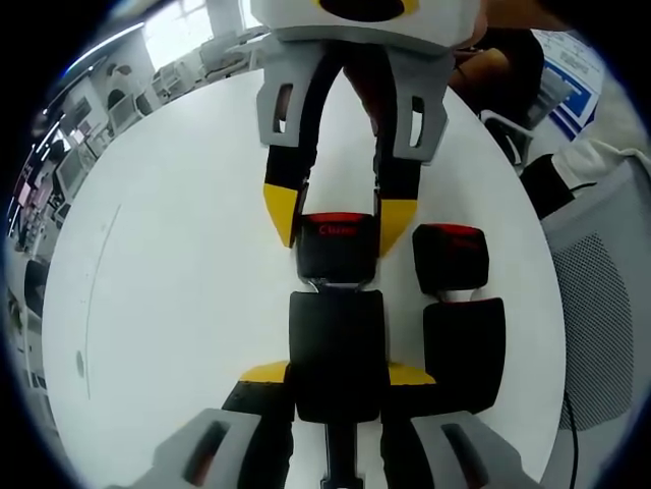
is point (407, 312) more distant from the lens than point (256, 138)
No
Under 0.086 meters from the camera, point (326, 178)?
No
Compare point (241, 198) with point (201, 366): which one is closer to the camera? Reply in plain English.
It's point (201, 366).
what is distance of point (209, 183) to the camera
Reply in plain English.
Approximately 0.186 meters.
